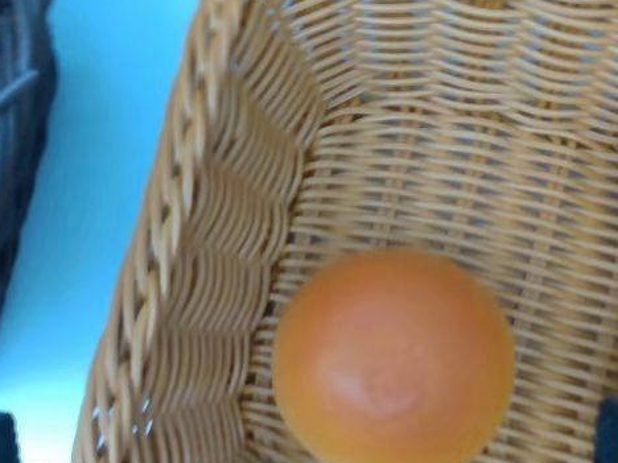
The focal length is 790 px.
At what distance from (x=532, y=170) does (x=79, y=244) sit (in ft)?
0.516

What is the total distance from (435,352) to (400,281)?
0.89 inches

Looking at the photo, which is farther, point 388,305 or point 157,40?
point 157,40

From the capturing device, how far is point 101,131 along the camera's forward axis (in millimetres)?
288

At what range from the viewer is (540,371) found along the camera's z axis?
0.839ft

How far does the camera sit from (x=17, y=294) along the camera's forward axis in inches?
10.93

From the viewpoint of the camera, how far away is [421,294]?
225mm

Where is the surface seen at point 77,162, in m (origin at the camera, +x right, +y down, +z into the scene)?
(-0.084, -0.025, 0.286)

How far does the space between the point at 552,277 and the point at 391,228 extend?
2.11 inches

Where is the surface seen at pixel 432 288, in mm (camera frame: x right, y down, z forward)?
(35, 16, 226)

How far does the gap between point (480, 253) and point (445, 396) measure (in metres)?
0.062

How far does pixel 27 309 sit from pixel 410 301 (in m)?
0.138

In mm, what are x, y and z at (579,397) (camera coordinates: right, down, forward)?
(85, 53, 256)

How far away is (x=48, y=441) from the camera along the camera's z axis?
0.269 meters

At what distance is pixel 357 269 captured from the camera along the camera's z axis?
0.233 m

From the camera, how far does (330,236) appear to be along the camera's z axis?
26.5 cm

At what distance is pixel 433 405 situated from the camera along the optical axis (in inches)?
8.50

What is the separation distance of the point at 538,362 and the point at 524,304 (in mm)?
19

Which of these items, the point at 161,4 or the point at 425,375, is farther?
the point at 161,4

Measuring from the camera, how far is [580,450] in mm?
250
